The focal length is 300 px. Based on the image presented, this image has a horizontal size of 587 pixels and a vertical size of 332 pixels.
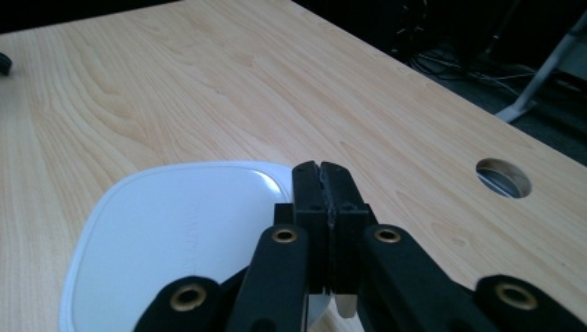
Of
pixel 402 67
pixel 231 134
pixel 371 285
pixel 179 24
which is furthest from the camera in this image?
pixel 179 24

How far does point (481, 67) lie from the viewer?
1751 millimetres

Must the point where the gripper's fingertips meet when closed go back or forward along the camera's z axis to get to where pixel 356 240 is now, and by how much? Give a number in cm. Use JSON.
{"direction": "back", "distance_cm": 3.4}

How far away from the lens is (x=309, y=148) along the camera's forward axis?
0.297 metres

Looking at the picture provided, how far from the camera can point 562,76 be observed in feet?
5.158

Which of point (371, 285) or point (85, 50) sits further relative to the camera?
point (85, 50)

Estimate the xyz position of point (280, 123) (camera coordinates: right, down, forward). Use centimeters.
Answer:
(-1.3, -4.4, 31.8)

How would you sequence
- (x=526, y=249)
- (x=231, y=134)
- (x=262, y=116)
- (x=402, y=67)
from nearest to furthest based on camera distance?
(x=526, y=249) → (x=231, y=134) → (x=262, y=116) → (x=402, y=67)

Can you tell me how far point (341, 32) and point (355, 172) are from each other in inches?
11.32

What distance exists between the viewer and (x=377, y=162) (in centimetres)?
28.8

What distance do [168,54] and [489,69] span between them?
1.905 metres

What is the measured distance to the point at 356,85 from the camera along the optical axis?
0.375 m

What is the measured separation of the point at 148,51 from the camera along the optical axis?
40.1 cm

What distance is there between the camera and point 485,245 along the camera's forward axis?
23.5 cm

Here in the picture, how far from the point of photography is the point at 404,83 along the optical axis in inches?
15.11

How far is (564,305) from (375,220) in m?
0.223

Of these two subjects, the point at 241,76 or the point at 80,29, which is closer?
the point at 241,76

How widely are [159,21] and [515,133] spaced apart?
507 millimetres

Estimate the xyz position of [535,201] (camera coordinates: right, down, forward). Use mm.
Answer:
(216, 32, 267)

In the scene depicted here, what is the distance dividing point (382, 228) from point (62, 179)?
286mm

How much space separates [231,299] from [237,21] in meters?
0.494

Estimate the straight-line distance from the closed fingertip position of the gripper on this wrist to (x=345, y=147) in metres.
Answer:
0.195

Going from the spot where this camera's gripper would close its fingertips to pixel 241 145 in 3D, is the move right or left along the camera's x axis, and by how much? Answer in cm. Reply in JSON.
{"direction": "left", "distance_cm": 5.9}

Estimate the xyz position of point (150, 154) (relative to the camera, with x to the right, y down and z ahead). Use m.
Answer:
(-0.133, -0.011, 0.280)

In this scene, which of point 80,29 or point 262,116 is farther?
point 80,29

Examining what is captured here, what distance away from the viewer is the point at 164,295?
0.182 ft

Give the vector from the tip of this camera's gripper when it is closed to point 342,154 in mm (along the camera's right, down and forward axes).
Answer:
(39, -18, 181)
